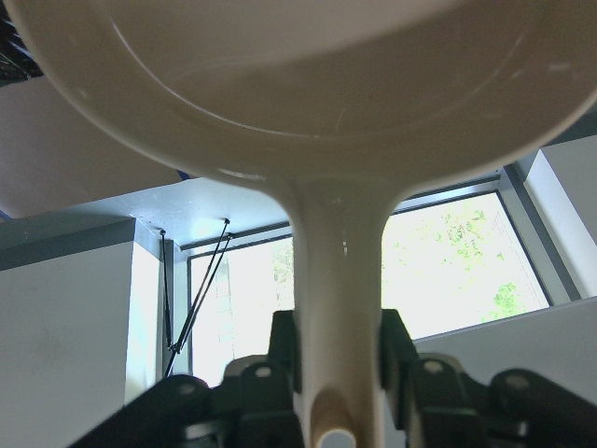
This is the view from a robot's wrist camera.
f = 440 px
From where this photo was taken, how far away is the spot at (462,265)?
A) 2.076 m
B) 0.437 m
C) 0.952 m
A)
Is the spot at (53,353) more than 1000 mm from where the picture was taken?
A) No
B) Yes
B)
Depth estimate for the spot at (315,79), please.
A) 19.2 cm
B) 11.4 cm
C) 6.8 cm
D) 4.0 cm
A)
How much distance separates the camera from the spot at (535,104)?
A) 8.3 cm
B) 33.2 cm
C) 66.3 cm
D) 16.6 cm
D)
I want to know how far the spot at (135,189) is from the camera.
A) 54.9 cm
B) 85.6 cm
A)
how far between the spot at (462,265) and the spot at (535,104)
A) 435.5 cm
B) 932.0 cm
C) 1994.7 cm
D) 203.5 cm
D)
